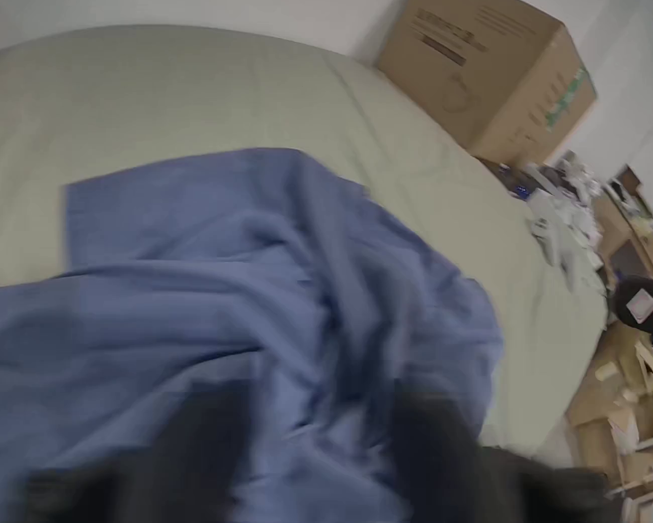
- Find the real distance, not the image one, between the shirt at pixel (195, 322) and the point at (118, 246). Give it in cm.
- The estimated distance from the point at (118, 246) to the shirt at pixel (195, 322) is 9.1 centimeters.
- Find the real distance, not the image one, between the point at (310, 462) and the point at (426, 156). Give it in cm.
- The estimated distance from the point at (426, 156) to the point at (310, 462) is 55.2 centimeters.
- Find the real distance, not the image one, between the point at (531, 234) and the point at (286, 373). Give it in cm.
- The estimated distance from the point at (286, 373) to the point at (531, 234) is 67.4 centimeters.
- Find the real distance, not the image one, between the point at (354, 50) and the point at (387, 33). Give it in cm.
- The estimated distance from the point at (387, 33) to the point at (354, 50) is 16.0 centimeters.
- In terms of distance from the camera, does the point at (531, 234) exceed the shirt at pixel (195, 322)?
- Yes
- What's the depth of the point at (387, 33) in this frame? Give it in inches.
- The distance between the lens and the point at (387, 33) is 34.6 inches.
